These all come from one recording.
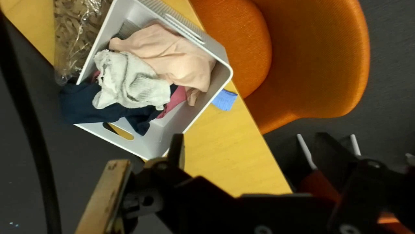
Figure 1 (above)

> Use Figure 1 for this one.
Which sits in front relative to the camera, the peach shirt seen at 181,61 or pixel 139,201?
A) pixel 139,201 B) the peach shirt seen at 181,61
A)
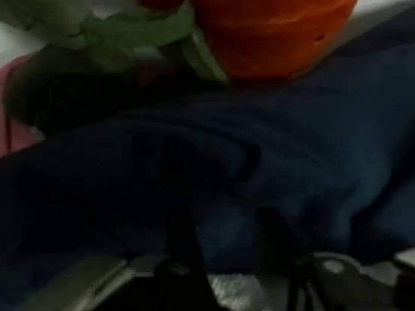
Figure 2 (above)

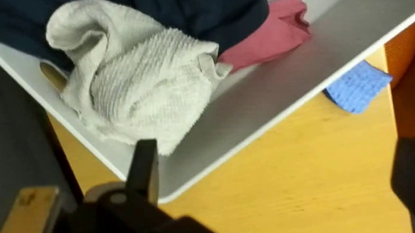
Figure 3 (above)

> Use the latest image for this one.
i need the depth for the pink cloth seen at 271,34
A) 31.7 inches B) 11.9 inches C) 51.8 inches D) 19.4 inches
D)
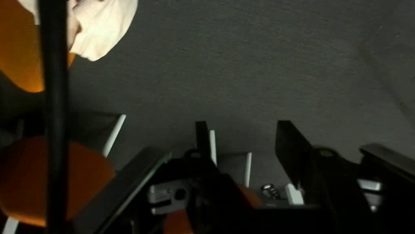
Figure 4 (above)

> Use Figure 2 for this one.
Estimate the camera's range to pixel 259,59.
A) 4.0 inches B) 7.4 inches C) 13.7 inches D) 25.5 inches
B)
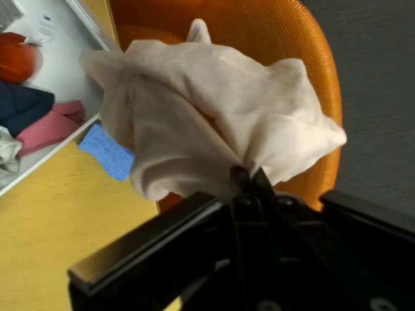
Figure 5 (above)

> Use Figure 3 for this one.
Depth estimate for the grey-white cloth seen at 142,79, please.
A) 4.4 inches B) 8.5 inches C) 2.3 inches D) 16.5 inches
D)
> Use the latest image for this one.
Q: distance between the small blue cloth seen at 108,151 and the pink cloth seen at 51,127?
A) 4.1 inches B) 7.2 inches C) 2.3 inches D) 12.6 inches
A)
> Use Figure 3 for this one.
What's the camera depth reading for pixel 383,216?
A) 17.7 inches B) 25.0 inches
B)
